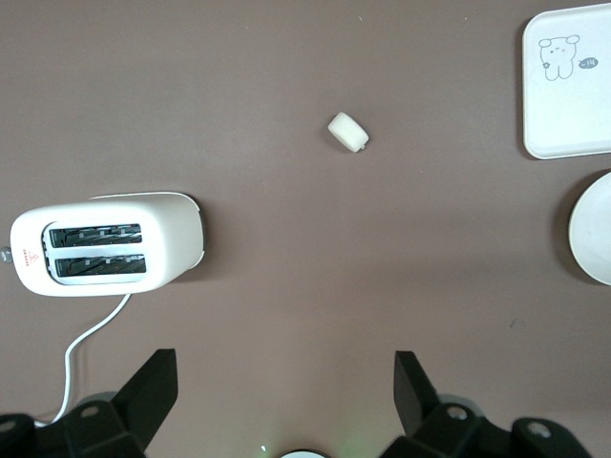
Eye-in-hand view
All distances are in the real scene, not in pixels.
The estimated distance from pixel column 431, row 38 to pixel column 39, row 316 is 844 mm.
Pixel column 39, row 316 sits 685 mm from the camera.
The distance from the camera to pixel column 431, row 38 comes out to 581 mm.
Between pixel column 344, row 128 and pixel column 392, row 409, the one closer to the camera is pixel column 344, row 128.
